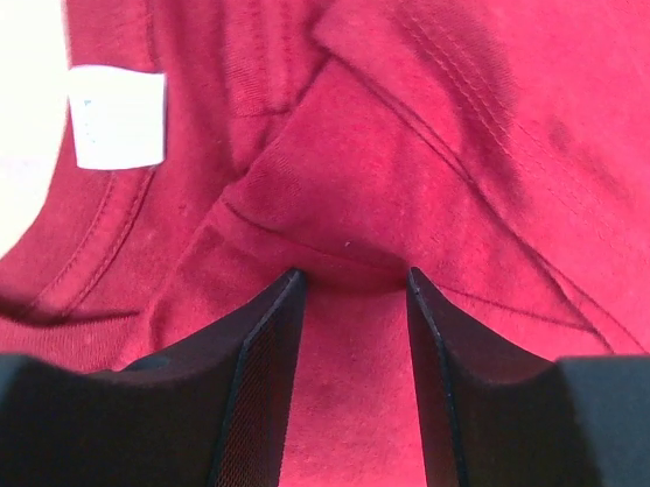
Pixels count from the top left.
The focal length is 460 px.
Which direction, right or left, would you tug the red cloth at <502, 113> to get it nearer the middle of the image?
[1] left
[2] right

1

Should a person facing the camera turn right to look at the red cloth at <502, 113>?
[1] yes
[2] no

2

